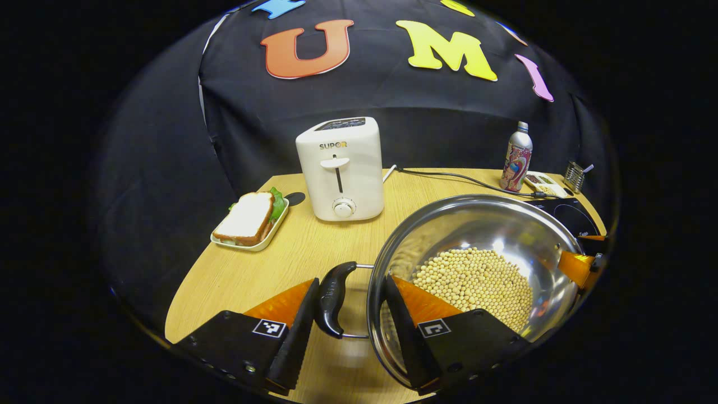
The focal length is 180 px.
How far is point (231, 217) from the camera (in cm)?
26.0
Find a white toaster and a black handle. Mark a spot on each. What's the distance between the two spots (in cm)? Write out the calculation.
White toaster: pixel (337, 146), depth ≈ 20.7 cm
Black handle: pixel (332, 289), depth ≈ 12.2 cm
Difference across the image ≈ 15.5 cm
Depth difference = 20.7 - 12.2 = 8.5 cm
Total distance = √(difference across the image² + depth difference²) = √(15.5² + 8.5²) = 17.7 cm
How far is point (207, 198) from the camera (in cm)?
44.5
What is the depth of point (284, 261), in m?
0.225
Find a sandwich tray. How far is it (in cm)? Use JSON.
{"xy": [258, 247], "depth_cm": 23.2}
